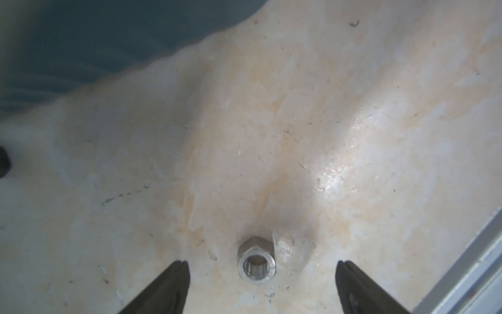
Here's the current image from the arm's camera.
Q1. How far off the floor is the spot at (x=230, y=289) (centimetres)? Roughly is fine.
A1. 0

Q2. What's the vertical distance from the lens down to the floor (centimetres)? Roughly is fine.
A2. 10

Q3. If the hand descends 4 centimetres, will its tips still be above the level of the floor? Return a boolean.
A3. false

